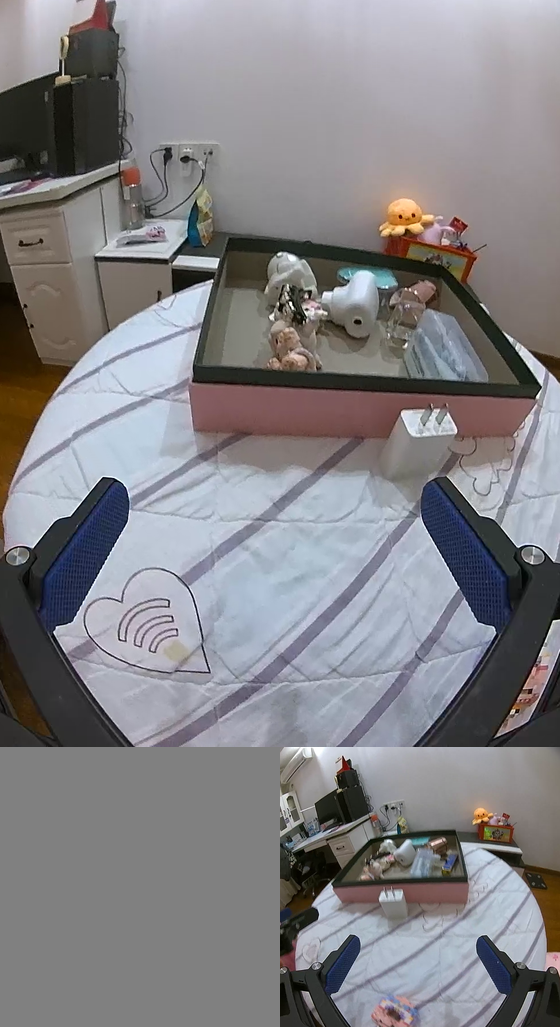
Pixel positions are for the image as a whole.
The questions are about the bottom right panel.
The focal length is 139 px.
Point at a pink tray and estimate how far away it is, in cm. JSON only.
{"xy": [438, 893], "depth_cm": 23.5}
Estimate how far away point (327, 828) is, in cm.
136.2
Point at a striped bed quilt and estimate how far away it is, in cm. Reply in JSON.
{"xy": [465, 945], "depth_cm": 18.4}
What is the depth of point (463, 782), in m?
0.896
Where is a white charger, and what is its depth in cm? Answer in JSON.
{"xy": [394, 904], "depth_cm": 22.0}
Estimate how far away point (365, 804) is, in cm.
117.6
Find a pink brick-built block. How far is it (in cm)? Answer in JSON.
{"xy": [395, 1015], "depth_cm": 11.6}
